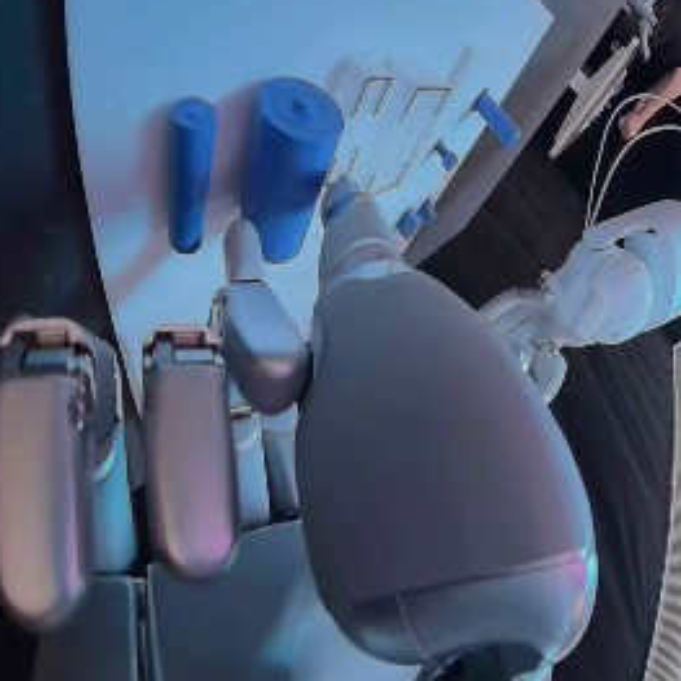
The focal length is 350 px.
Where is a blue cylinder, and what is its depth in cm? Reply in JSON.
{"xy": [296, 128], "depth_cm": 11.1}
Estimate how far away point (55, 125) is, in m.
0.075
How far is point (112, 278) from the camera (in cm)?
12.8
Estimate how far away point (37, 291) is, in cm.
10.4
